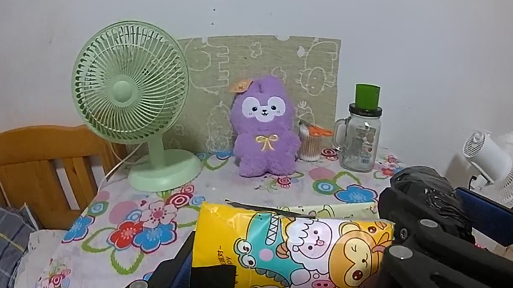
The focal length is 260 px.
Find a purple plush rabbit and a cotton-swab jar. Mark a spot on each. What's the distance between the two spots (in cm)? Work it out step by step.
Purple plush rabbit: pixel (265, 130), depth: about 51.0 cm
Cotton-swab jar: pixel (311, 142), depth: about 57.5 cm
Difference across the image: about 10.0 cm
Depth difference = 57.5 - 51.0 = 6.5 cm
Straight-line distance = sqrt(difference across the image^2 + depth difference^2) = sqrt(10.0^2 + 6.5^2) = 11.9 cm
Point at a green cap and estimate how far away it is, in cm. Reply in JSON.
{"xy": [367, 97], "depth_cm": 49.1}
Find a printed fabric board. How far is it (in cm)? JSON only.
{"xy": [307, 63], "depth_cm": 57.7}
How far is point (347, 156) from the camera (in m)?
0.549
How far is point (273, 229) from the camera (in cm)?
8.6
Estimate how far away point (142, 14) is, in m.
0.459
